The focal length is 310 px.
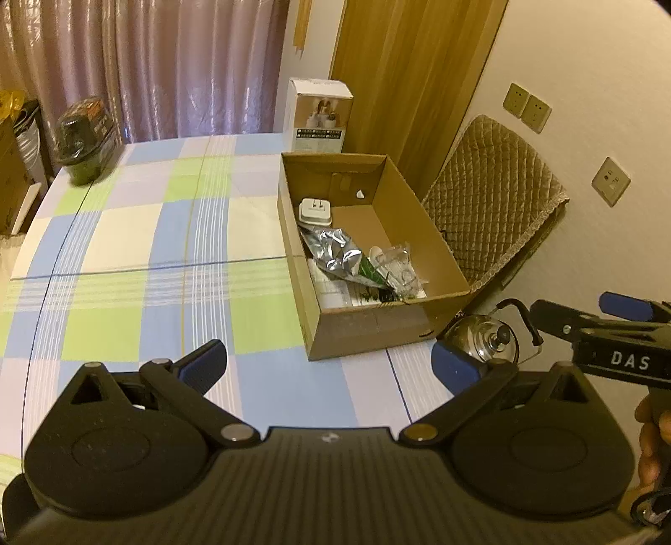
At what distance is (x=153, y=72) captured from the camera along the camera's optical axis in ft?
3.84

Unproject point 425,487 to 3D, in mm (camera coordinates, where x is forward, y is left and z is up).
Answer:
(43, -17, -39)

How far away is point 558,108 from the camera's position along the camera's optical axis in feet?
1.92

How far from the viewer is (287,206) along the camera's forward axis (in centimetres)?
47.7

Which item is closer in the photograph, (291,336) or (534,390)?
(534,390)

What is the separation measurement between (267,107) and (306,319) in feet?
5.02

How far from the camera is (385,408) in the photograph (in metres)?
0.40

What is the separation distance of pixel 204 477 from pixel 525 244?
0.86 meters

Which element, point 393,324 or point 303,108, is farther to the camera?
point 303,108

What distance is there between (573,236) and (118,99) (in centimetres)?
197.8

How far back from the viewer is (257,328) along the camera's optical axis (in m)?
0.45

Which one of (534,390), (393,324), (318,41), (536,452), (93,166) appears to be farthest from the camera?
(318,41)

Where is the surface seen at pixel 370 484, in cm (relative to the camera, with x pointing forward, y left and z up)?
(4.5, -0.7, -3.8)

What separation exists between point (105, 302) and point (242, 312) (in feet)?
0.80

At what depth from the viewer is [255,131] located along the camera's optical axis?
1.66 m

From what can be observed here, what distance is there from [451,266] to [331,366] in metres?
0.23

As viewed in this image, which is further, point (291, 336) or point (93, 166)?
point (93, 166)

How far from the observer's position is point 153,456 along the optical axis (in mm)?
46

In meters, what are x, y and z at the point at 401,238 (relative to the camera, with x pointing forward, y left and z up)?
(0.576, -0.134, 0.054)

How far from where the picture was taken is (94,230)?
0.51 meters

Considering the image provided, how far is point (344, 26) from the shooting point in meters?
0.63

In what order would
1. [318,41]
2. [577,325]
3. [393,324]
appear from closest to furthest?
1. [577,325]
2. [393,324]
3. [318,41]

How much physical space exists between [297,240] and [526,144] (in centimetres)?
70.8
